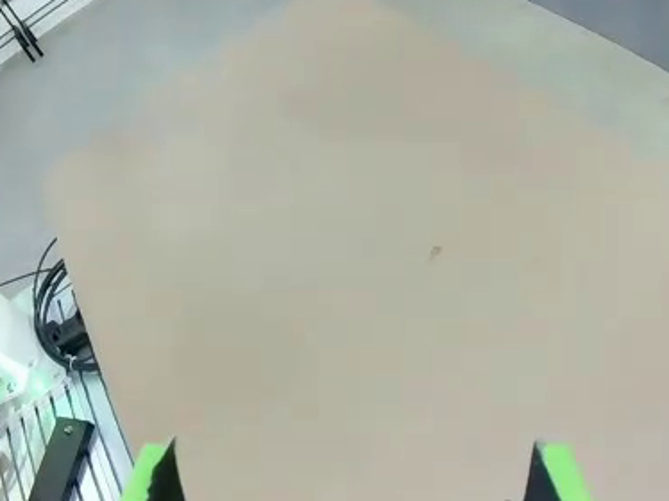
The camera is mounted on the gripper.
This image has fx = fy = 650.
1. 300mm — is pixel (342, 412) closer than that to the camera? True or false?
false
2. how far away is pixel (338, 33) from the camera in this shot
about 904mm
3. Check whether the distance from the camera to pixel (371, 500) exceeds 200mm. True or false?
true
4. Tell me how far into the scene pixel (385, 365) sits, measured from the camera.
about 557mm
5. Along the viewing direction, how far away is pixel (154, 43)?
about 2926mm
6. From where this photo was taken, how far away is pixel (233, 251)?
about 704mm
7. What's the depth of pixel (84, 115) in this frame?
about 2726mm
